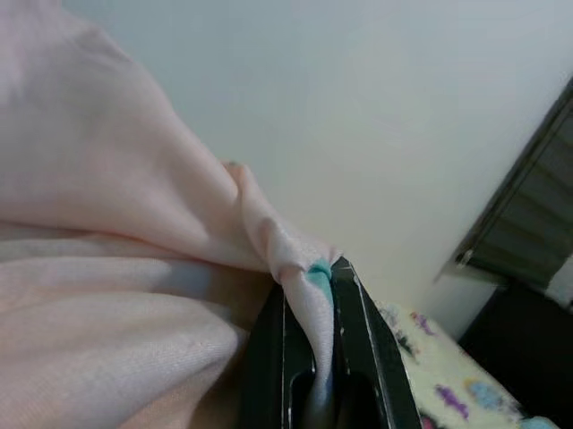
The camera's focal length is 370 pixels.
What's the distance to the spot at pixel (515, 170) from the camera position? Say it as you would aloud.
One thousand sixty-eight millimetres.
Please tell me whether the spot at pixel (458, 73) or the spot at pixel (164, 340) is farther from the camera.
The spot at pixel (458, 73).
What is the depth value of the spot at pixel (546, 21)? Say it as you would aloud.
Eight hundred fifty millimetres.
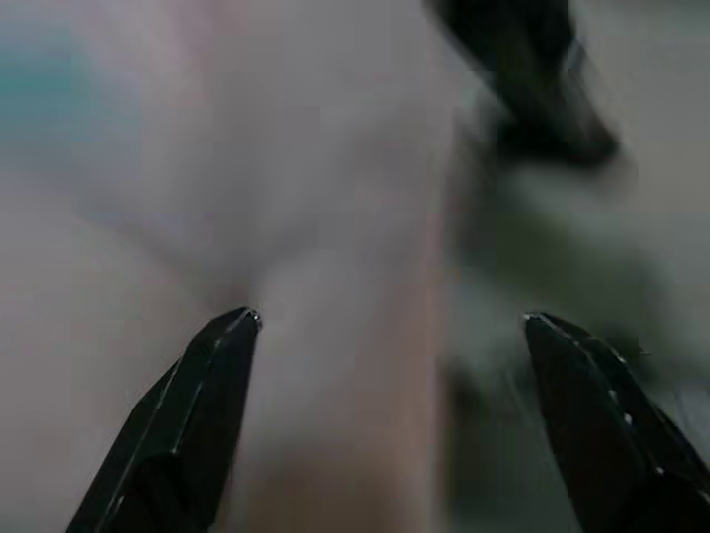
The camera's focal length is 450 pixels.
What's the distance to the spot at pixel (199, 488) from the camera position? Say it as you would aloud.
Seventy-four millimetres.
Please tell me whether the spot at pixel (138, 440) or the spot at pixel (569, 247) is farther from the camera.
The spot at pixel (569, 247).
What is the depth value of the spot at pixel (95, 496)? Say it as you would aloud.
Sixty-two millimetres.
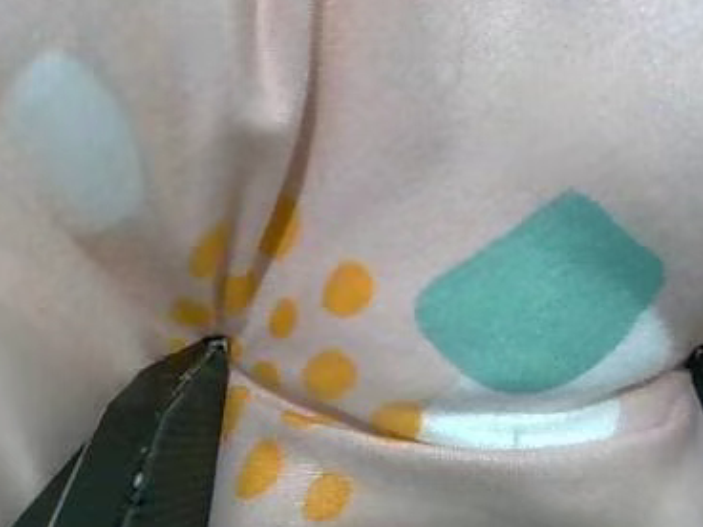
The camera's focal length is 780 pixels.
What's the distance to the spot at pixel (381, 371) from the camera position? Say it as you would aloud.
Eighty-nine millimetres.
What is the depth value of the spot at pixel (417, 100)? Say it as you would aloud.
Eighty-four millimetres.
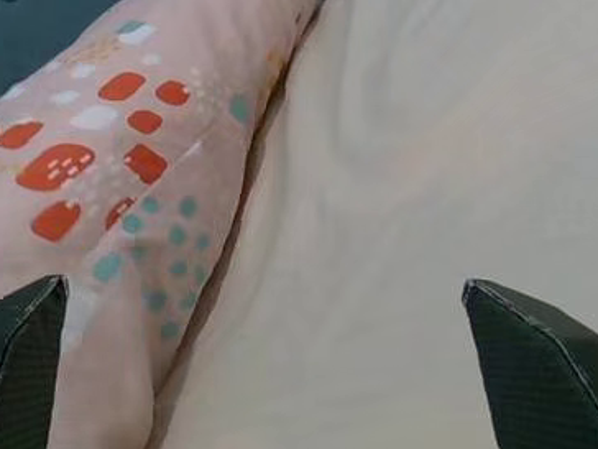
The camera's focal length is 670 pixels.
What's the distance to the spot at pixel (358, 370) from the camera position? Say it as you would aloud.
Two hundred eighty-two millimetres.
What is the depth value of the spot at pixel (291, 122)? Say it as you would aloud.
Five hundred one millimetres.
